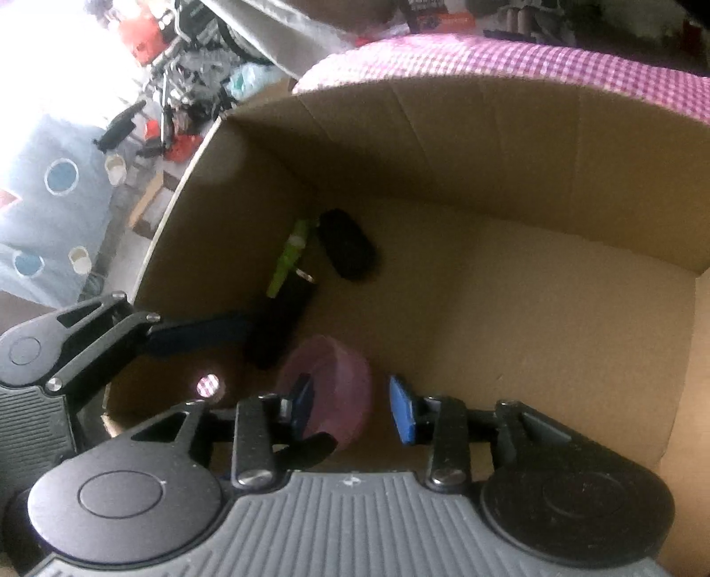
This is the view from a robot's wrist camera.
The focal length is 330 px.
1. How far is the point at (204, 275) from where the picture was taken? Reply in plain English.
Seen from the camera, the point at (204, 275) lies at a depth of 8 inches.
2. Which is closer to where the photo was taken from, the point at (164, 187) or the point at (336, 331)? Reply in plain English.
Between the point at (336, 331) and the point at (164, 187), the nearer to the camera turns out to be the point at (336, 331).
3. Find the real distance, not the image one, between the point at (488, 304) and the point at (204, 275). Reply in plain English.
A straight line from the point at (488, 304) to the point at (204, 275) would be 7 inches long.
4. what is distance of the point at (519, 144) to the camera
Reply in plain English.
Along the camera's viewing axis, the point at (519, 144) is 5 inches out.
5. Determine the distance from the point at (519, 144) to the point at (171, 113). Reply in plain English.
The estimated distance from the point at (171, 113) to the point at (519, 144) is 54 inches.
